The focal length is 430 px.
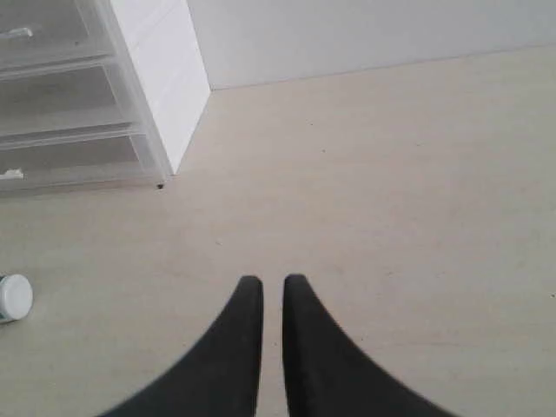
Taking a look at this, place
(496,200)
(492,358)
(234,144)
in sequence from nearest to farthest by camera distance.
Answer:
(492,358), (496,200), (234,144)

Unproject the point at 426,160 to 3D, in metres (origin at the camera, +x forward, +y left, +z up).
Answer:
(0.461, -0.162, 0.033)

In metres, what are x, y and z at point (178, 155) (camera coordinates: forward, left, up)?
(0.544, 0.124, 0.045)

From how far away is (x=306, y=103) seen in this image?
62.4cm

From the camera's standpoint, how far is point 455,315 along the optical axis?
0.995 ft

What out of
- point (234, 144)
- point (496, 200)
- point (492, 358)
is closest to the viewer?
point (492, 358)

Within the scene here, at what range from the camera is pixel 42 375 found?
321mm

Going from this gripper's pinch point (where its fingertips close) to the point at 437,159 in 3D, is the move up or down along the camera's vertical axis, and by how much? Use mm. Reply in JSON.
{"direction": "up", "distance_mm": 66}

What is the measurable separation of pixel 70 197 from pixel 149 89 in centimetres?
16.7

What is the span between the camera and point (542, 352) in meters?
0.27

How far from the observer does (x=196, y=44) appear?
663 mm

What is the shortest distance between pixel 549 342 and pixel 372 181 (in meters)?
0.21

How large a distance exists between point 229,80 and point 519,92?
419mm

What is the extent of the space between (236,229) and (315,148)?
6.24 inches

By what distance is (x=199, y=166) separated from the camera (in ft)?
1.74

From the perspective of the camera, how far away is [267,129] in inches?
22.91

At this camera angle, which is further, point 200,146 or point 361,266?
point 200,146

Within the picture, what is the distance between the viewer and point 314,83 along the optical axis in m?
0.68

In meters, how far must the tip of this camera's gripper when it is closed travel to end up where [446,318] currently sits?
0.23

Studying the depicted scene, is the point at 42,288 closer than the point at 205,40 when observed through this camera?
Yes

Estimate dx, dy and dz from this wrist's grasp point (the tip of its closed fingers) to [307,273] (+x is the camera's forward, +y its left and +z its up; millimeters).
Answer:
(238, -27, -37)

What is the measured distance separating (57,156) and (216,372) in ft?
1.66

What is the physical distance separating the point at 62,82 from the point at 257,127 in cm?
24.3

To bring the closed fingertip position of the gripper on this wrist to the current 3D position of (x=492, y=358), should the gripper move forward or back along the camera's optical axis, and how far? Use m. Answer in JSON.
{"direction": "forward", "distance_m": 0.154}

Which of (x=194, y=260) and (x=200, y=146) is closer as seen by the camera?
(x=194, y=260)

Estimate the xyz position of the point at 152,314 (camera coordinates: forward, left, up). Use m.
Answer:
(0.350, 0.101, -0.101)

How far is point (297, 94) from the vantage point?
657 mm
